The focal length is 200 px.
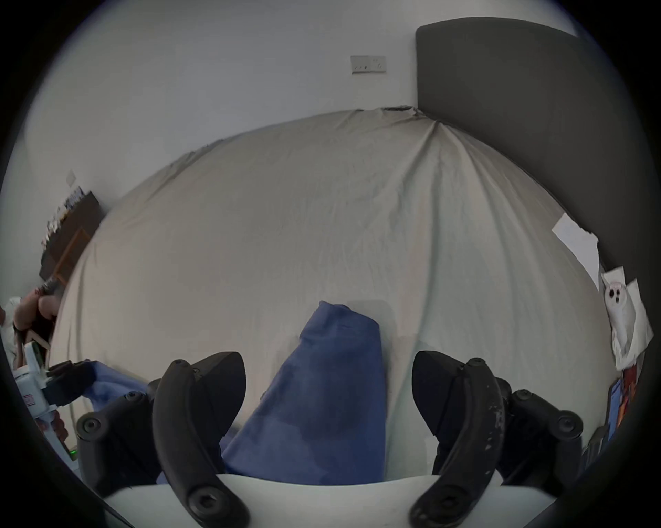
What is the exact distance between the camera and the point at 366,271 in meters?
0.209

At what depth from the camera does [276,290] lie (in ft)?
0.683

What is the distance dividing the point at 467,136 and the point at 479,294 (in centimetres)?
65.8

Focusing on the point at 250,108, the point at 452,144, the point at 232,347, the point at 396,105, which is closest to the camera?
the point at 232,347

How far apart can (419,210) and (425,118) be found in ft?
2.332

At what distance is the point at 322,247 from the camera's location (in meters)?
0.238

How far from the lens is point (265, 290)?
0.689 ft

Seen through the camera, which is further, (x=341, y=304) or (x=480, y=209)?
(x=480, y=209)

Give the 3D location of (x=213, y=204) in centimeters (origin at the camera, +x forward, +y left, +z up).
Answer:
(35.1, 24.6, 12.6)

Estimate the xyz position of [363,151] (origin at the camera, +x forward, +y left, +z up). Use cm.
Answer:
(40.6, -7.8, 26.6)

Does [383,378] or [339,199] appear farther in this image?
[339,199]

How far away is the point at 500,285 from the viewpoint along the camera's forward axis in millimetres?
172

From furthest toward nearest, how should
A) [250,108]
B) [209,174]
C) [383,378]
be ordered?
[250,108] > [209,174] > [383,378]

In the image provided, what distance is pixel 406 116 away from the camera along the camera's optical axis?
63.4cm

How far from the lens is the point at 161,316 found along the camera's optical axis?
201mm

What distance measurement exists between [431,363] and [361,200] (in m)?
0.252

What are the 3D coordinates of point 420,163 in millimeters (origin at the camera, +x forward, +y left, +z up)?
(346, -188, 212)

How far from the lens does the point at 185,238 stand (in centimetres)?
29.6

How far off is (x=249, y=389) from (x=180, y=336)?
118 mm

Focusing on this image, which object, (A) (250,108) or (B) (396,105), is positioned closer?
(A) (250,108)

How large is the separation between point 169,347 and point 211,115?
104.3cm

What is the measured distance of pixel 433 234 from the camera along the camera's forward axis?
0.751ft

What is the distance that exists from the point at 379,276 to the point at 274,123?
3.168ft
